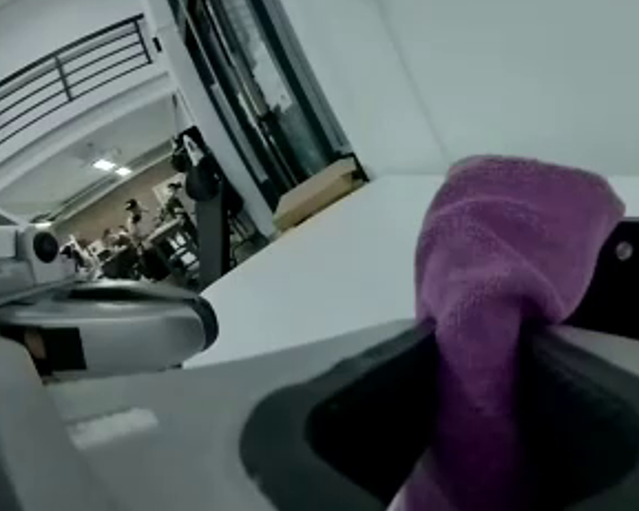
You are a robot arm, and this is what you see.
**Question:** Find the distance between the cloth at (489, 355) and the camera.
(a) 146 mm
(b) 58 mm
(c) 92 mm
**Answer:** (c)

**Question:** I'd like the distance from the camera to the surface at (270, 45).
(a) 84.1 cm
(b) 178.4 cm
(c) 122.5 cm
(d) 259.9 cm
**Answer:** (b)

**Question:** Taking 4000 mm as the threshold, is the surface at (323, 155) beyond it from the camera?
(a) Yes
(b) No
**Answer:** (b)

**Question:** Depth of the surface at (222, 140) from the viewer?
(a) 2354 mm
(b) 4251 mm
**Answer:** (b)

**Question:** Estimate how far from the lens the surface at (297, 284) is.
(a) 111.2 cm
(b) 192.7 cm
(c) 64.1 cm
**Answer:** (c)

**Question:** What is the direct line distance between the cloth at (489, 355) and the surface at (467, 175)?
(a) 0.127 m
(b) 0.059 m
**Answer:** (b)

